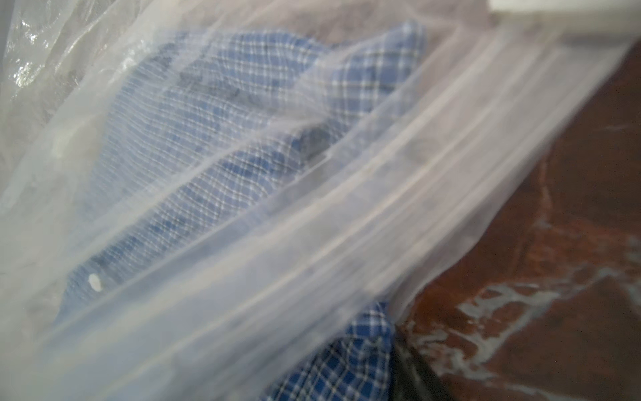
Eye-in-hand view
Q: in the end effector's frame, how should the end effector translate to align with the blue checked shirt at (232, 106) in centimeters?
Answer: 3.8 to the left, 7.8 up
Measured only along the gripper's pointing direction, how far away from the fingertips is the blue checked shirt at (232, 106) in centimeters? Number only.
Answer: 4.5
